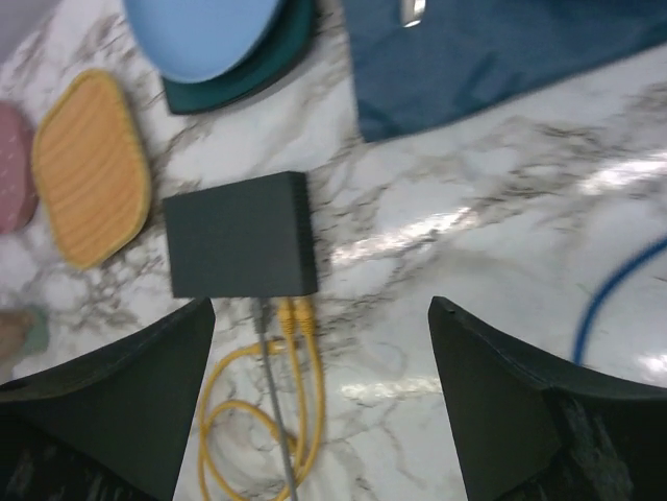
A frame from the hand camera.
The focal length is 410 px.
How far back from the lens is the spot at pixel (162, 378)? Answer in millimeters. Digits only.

105

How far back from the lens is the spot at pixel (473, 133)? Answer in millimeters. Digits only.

270

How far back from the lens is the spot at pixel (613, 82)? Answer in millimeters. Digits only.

230

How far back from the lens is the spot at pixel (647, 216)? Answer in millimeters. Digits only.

227

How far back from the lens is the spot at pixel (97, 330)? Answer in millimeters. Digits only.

520

